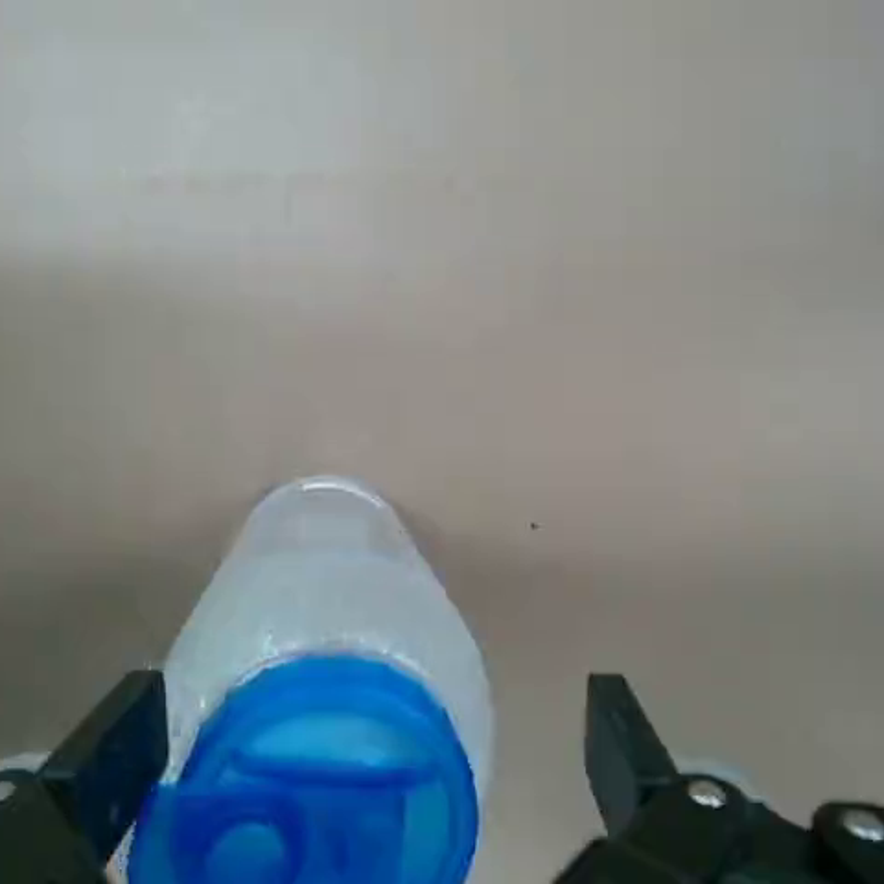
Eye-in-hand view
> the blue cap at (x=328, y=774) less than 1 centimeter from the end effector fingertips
no
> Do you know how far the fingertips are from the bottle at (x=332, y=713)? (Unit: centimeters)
2
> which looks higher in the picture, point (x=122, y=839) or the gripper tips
the gripper tips
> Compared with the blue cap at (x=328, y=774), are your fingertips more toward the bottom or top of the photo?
top
